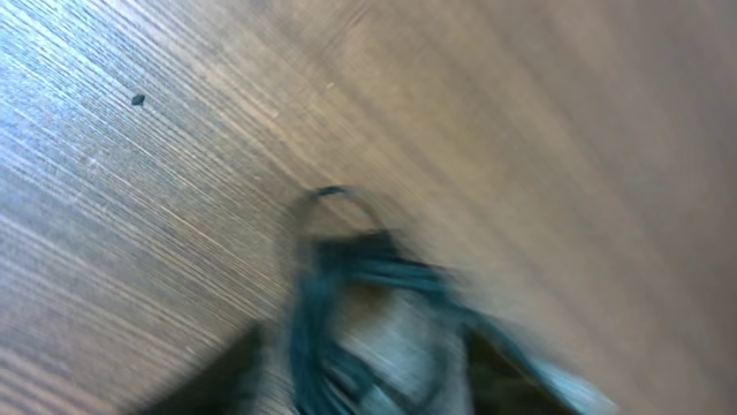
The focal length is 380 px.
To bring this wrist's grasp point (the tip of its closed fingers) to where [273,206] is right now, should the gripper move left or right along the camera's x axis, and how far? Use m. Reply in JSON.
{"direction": "left", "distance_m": 0.045}

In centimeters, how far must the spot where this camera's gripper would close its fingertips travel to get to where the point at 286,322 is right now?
9.6

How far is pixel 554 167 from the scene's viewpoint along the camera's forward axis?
0.26m

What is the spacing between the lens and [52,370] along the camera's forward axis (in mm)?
144

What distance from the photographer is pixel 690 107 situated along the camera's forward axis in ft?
1.09

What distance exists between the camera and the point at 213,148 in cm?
17.0

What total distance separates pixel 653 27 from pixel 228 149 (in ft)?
1.17

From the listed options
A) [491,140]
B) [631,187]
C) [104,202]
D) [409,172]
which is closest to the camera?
[104,202]

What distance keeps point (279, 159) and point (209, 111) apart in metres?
0.04

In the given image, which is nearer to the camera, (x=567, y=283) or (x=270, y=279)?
(x=270, y=279)

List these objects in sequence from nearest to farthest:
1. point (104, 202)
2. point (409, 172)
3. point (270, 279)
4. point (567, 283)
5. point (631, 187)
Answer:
point (104, 202), point (270, 279), point (409, 172), point (567, 283), point (631, 187)

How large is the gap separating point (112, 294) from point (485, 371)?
153mm

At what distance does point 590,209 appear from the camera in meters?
0.27

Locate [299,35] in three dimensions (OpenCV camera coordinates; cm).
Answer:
(-3.5, -8.7, 18.7)

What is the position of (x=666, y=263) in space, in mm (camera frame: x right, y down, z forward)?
(251, 46, 312)

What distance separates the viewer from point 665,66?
0.32 meters

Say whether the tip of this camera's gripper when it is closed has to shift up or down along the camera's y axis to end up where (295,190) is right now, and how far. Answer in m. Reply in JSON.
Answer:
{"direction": "up", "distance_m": 0.042}

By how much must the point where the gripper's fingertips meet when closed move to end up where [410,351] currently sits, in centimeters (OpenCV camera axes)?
(2.4, 4.5, 11.2)

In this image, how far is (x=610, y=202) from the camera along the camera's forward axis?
0.28m

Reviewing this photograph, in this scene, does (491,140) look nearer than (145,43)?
No

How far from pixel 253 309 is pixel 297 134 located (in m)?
0.09

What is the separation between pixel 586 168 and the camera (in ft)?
0.90

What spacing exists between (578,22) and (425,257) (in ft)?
0.70

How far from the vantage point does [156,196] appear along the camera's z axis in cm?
16.0

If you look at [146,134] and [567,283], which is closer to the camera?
[146,134]

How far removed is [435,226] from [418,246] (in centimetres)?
1.6

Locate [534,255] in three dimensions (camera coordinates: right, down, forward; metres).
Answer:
(0.111, 0.031, 0.250)
